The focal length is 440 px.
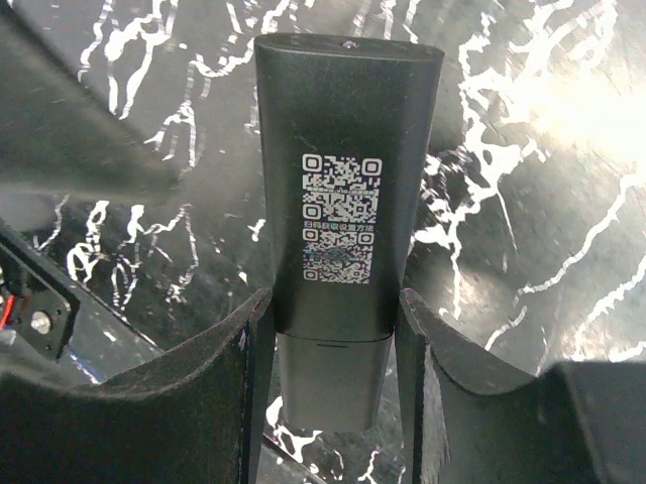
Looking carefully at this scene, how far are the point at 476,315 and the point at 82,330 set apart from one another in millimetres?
327

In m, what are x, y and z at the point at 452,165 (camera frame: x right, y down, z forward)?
(0.068, -0.040, 0.226)

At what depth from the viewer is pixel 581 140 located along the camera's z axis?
19.8 cm

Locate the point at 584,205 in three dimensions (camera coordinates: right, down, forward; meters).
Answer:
(0.127, -0.018, 0.202)

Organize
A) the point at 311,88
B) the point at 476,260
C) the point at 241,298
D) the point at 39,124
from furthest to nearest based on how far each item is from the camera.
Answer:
the point at 241,298
the point at 476,260
the point at 39,124
the point at 311,88

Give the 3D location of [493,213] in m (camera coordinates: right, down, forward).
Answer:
(0.089, -0.015, 0.221)

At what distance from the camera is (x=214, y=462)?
3.29 inches

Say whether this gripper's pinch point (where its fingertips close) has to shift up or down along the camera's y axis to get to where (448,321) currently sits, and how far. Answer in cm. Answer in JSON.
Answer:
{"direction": "down", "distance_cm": 2.6}

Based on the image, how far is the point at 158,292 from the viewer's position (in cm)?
33.4

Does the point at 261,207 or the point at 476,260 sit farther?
the point at 261,207

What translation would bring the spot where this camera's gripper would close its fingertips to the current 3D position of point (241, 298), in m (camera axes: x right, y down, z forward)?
(-0.059, 0.020, 0.153)

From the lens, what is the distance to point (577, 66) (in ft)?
0.63

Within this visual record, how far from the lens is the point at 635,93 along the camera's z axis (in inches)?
7.28

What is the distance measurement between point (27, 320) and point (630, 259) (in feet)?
1.51

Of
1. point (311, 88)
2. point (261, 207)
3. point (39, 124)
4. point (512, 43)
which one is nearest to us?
point (311, 88)

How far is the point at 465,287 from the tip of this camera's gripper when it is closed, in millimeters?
113

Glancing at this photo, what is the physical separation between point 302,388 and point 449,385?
9.7 centimetres

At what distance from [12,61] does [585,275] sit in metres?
0.24

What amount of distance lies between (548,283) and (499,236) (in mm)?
35

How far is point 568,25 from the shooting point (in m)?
0.19

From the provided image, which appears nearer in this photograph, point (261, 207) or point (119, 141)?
point (119, 141)

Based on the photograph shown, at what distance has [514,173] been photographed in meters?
0.21

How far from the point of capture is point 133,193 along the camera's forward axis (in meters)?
0.15

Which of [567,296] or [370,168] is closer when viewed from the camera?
[370,168]

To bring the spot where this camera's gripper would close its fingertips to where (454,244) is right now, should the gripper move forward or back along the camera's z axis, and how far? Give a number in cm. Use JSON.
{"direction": "forward", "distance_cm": 8.4}

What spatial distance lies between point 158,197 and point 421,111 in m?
0.10

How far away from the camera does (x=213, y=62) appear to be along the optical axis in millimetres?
277
